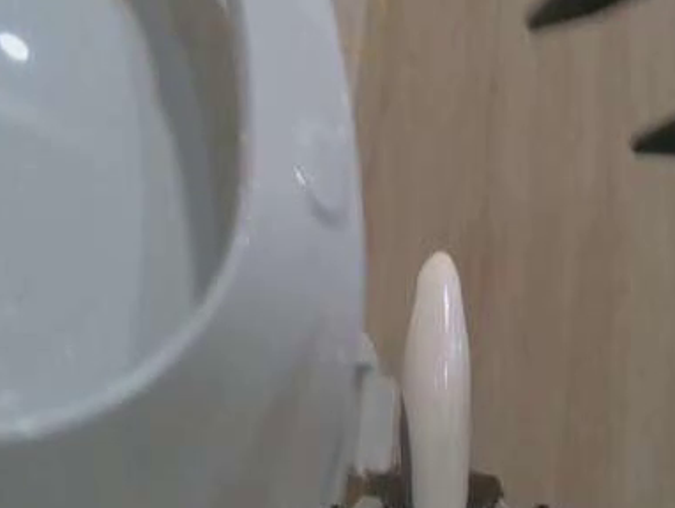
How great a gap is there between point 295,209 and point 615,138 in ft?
1.35

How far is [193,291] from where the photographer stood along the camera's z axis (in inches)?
14.97

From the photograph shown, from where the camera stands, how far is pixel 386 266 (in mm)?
776

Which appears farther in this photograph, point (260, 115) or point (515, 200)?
point (515, 200)

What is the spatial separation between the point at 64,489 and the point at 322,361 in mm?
132

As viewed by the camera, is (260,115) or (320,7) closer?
(260,115)

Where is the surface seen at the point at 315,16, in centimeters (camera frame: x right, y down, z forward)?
(-1.2, -11.0, 37.2)

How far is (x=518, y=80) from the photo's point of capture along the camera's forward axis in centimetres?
69.1

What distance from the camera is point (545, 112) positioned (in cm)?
65.2

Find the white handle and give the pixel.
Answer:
(435, 383)

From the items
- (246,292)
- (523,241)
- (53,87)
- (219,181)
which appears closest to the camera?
(246,292)

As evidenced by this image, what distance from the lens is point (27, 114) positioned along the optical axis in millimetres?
342

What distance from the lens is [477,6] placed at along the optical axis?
77.3 centimetres

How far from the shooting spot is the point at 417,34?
0.84 m

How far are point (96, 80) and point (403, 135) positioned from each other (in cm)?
50.4

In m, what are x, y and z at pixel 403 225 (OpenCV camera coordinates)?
(0.090, -0.027, 0.770)

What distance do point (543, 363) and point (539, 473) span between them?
0.279 feet

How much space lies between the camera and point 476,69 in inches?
29.38
